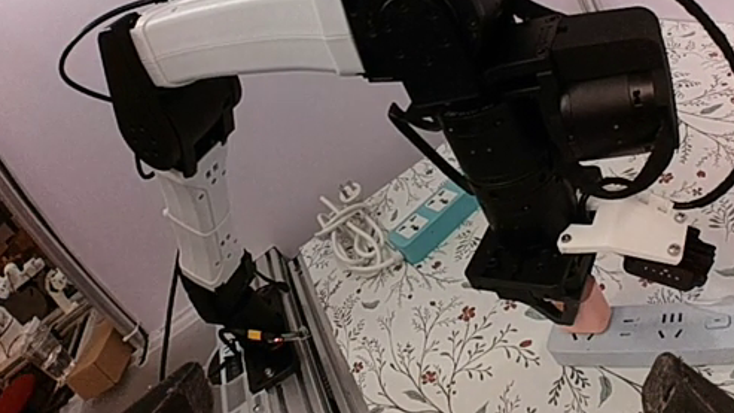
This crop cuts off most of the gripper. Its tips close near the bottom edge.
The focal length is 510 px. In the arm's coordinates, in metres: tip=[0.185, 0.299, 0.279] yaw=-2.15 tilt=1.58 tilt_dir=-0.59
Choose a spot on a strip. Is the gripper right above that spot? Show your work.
Strip: at (675, 334)
Where the gripper would land: below the picture
Gap right in the picture ≈ 0.075 m
Gap up in the picture ≈ 0.164 m
Picture right, in the arm's axes = (cos(yaw), sin(yaw)) = (cos(-2.15), sin(-2.15)) = (-0.547, -0.837)
Picture up, in the arm's axes = (-sin(yaw), cos(yaw)) = (0.837, -0.547)
Move = gap right × picture right + gap up × picture up = 0.075 × (-0.547, -0.837) + 0.164 × (0.837, -0.547) = (0.096, -0.152) m
Goal = tip + move = (0.185, 0.299) + (0.096, -0.152) = (0.281, 0.147) m
Distance to move = √(0.096² + (-0.152)²) = 0.180 m
Lined up (within 0.02 m)? 0.180 ≥ 0.02, so no
